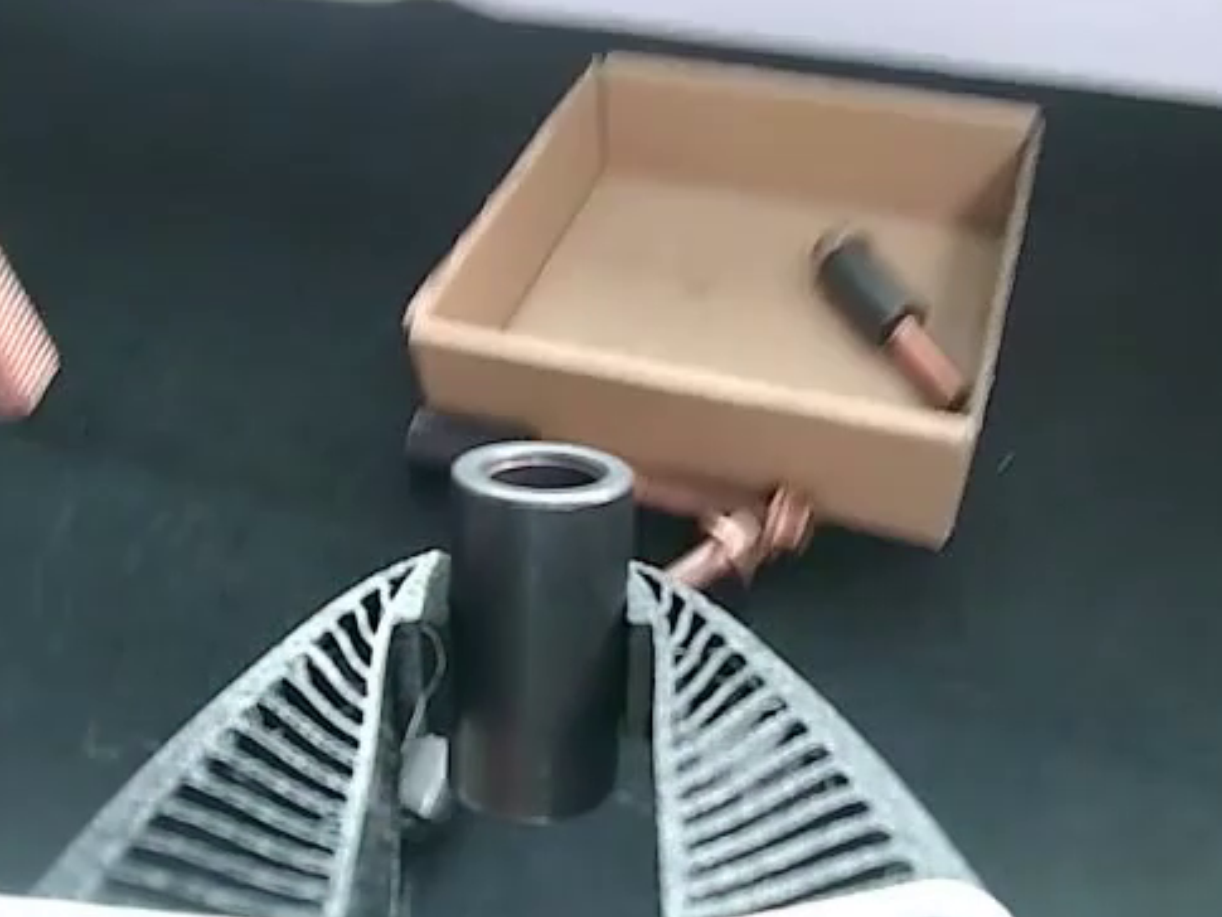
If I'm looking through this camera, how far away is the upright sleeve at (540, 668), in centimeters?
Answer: Roughly 11.9 cm from the viewpoint.
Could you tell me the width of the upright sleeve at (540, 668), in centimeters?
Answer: 1.8 cm
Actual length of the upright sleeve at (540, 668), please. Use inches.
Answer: Estimated 1.6 in.
